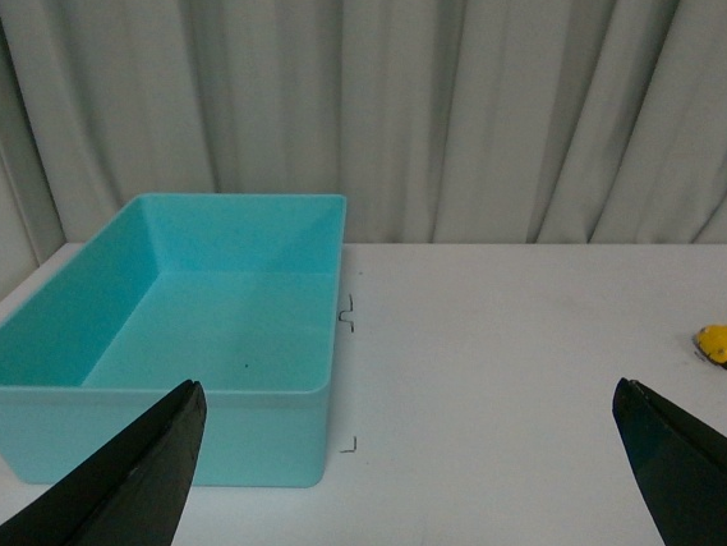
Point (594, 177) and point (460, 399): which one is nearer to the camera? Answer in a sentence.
In this photo, of point (594, 177) and point (460, 399), the one closer to the camera is point (460, 399).
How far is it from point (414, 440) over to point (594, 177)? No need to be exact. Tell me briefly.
Point (414, 440) and point (594, 177) are 41 cm apart.
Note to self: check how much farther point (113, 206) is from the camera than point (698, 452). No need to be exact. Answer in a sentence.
The difference in camera distance, point (113, 206) minus point (698, 452), is 55 cm.
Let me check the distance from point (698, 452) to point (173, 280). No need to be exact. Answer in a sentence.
The real-world distance between point (698, 452) and point (173, 280) is approximately 61 cm.
